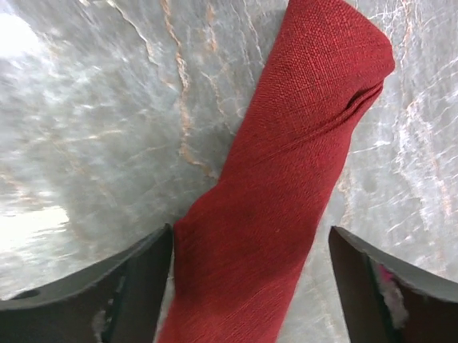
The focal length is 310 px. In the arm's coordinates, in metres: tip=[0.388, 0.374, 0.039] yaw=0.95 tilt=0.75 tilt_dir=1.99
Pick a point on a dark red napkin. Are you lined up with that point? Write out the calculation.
Dark red napkin: pixel (244, 239)
Spot straight below the gripper: (250, 236)
Offset right in the image ~ -0.008 m
Offset up in the image ~ 0.004 m
Image right, in the arm's axes = (cos(yaw), sin(yaw)) = (cos(0.95), sin(0.95)) = (0.582, 0.813)
Image up, in the arm's axes = (-sin(yaw), cos(yaw)) = (-0.813, 0.582)
Move = offset right * image right + offset up * image up = -0.008 * (0.582, 0.813) + 0.004 * (-0.813, 0.582) = (-0.008, -0.004) m
Goal = tip + move = (0.388, 0.374) + (-0.008, -0.004) = (0.380, 0.370) m
Length of the move = sqrt((-0.008)**2 + (-0.004)**2) = 0.009 m
Lined up (within 0.02 m)? 0.009 < 0.02, so yes
